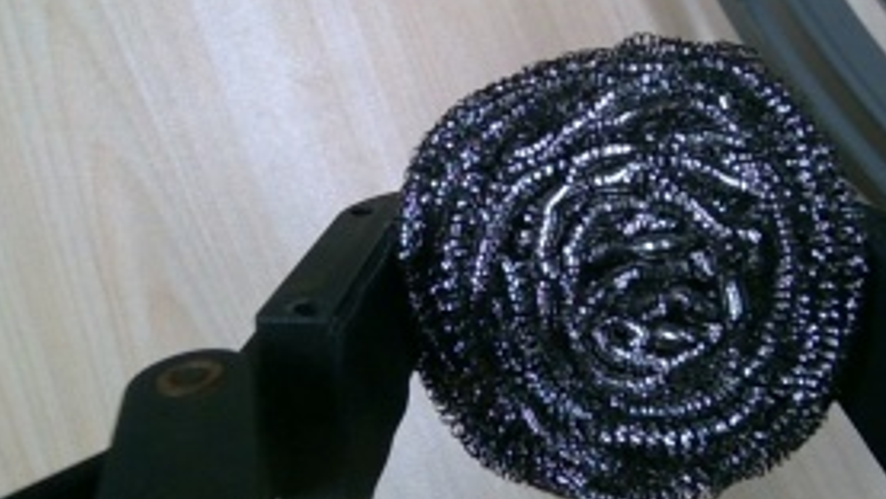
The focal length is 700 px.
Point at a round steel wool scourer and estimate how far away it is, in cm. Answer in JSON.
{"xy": [634, 260], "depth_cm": 6.5}
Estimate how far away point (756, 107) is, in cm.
6.7
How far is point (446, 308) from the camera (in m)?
0.071
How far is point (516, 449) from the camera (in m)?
0.070
